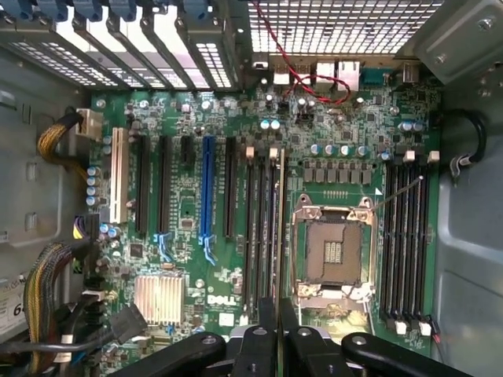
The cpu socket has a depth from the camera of 280mm.
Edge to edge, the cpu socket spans 75mm.
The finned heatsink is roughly 45mm across.
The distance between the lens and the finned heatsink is 283mm.
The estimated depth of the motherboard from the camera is 290mm.
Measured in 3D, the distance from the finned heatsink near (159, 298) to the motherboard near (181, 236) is 60mm.
